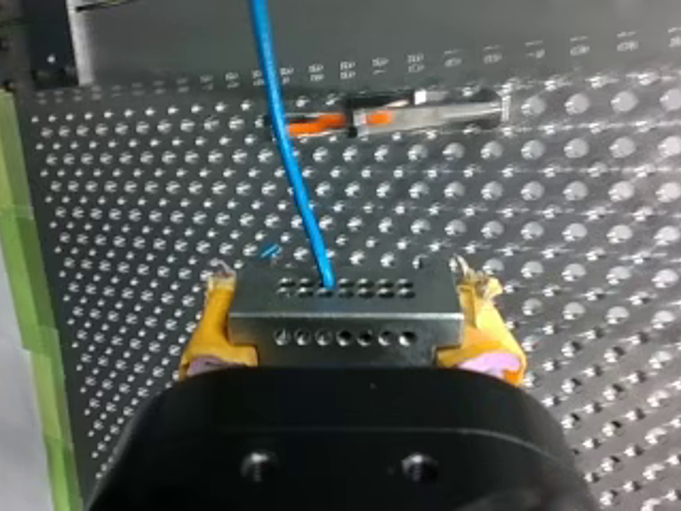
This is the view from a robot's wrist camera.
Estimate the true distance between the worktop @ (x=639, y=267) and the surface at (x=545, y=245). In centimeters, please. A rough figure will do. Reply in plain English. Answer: The distance of the worktop @ (x=639, y=267) from the surface at (x=545, y=245) is about 4 centimeters.
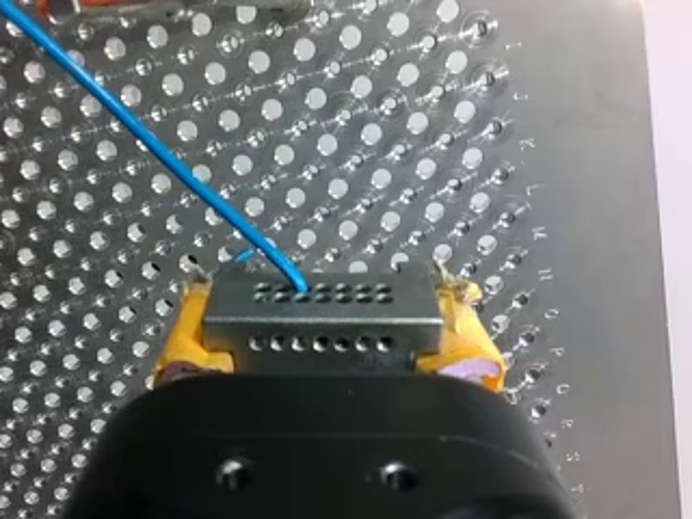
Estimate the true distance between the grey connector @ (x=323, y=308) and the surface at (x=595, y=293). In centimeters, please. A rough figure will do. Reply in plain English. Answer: The distance of the grey connector @ (x=323, y=308) from the surface at (x=595, y=293) is about 22 centimeters.
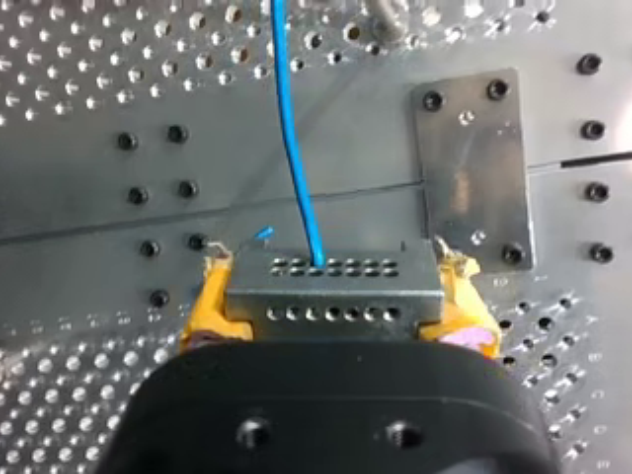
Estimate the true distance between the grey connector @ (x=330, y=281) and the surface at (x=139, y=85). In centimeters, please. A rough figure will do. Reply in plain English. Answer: The distance of the grey connector @ (x=330, y=281) from the surface at (x=139, y=85) is about 25 centimeters.
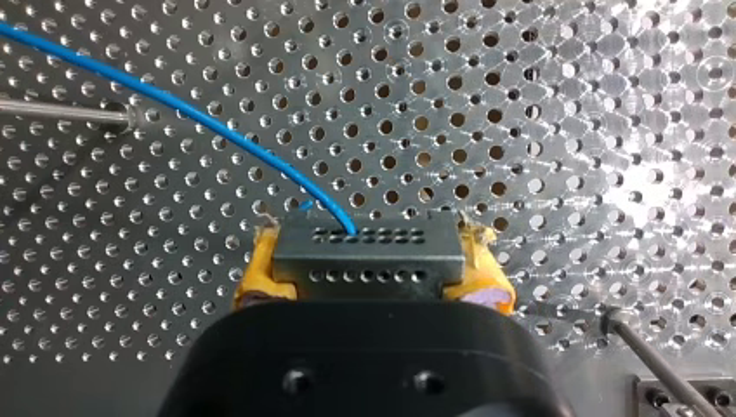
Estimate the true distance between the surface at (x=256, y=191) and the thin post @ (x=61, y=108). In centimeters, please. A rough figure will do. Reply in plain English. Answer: The distance of the surface at (x=256, y=191) from the thin post @ (x=61, y=108) is about 11 centimeters.
